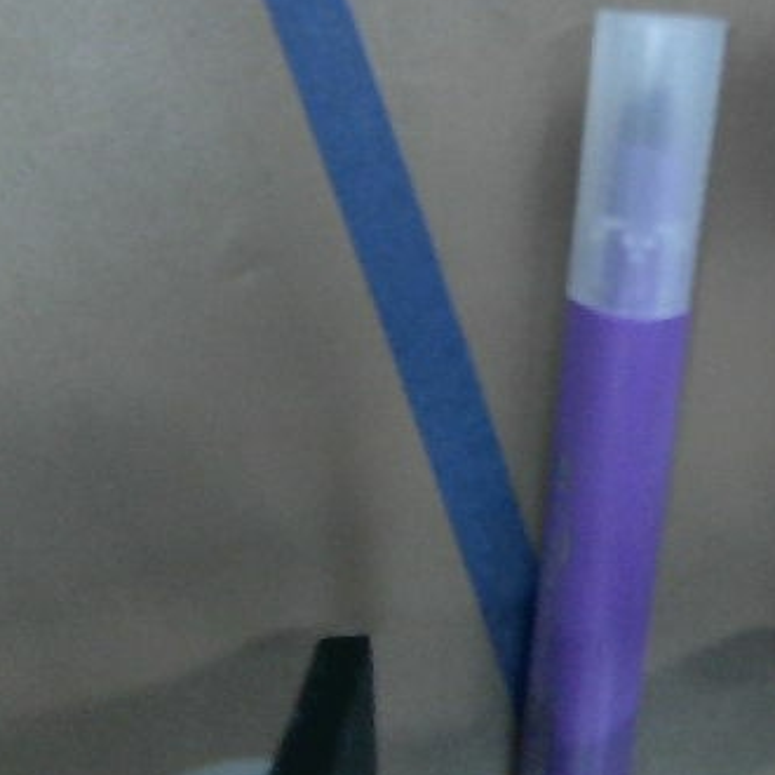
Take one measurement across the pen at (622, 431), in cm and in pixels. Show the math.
True size ~ 1.5 cm
Endpoints: (557, 424), (672, 437)
Size in pixels = sqrt((672 - 557)**2 + (437 - 424)**2) = 116 px
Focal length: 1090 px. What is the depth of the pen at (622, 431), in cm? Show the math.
Depth = focal length * true size / size in pixels = 1090 * 1.5 / 116 = 14.1 cm
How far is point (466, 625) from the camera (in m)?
0.157
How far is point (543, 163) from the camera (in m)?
0.140
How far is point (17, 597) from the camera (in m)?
0.160
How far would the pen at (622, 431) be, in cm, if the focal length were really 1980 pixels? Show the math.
Depth = focal length * true size / size in pixels = 1980 * 1.5 / 116 = 25.6 cm
